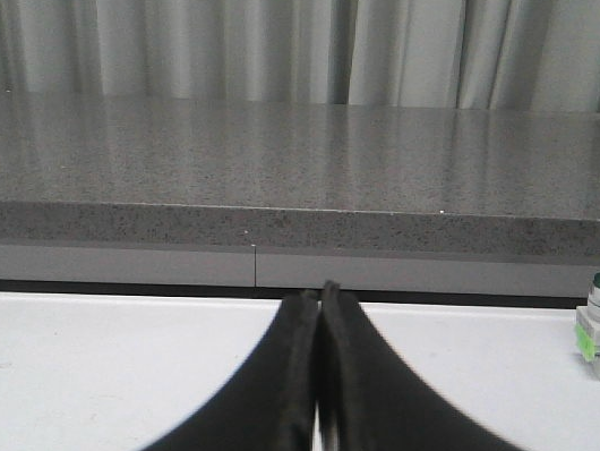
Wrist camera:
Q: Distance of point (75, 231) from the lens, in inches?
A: 20.9 in.
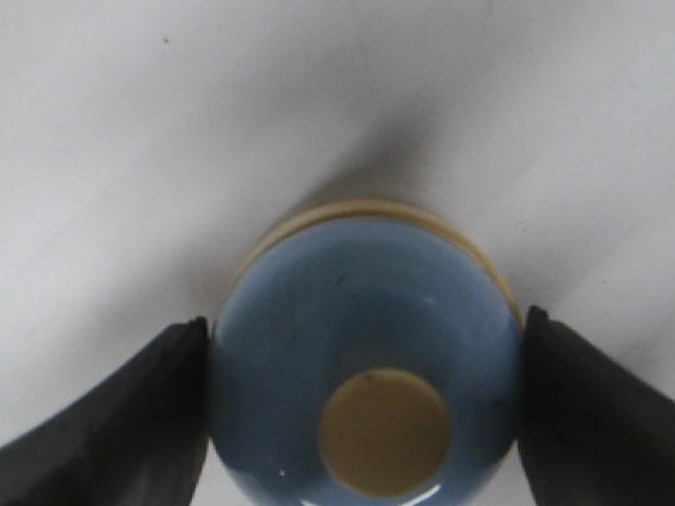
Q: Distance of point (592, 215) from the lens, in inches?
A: 6.2 in.
